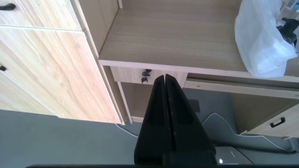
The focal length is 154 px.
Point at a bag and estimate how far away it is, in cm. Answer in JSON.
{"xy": [259, 38], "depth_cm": 42.6}
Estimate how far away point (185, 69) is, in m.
0.511
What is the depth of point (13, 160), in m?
0.997
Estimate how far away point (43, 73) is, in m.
0.616
